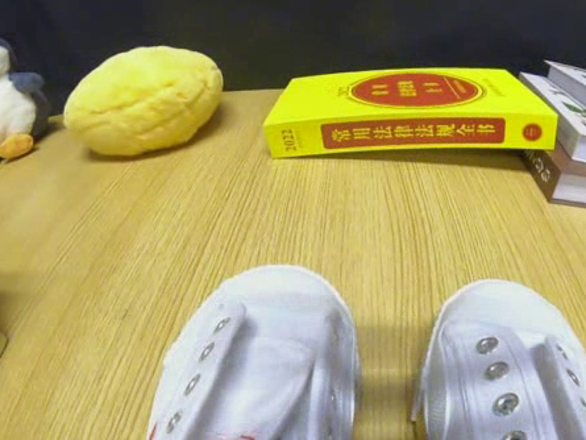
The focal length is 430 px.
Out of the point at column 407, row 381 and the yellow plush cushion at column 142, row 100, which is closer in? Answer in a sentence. The point at column 407, row 381 is closest.
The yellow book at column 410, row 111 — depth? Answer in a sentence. The camera is 0.374 m from the yellow book at column 410, row 111.
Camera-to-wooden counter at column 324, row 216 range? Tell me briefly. Close to 0.333 m.
